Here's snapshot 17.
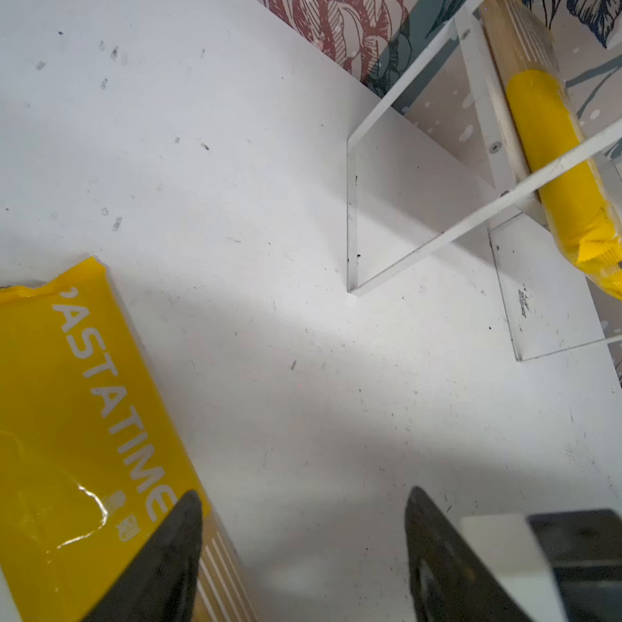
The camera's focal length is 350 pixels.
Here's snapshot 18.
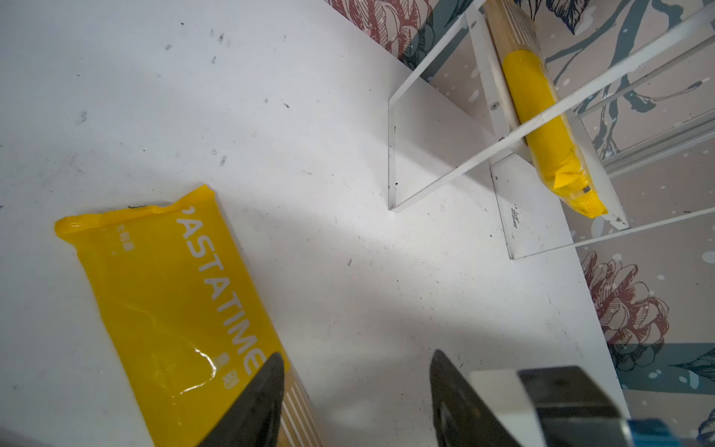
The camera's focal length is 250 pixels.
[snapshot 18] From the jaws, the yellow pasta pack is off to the left as seen in the photo.
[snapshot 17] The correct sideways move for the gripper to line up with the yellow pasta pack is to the left.
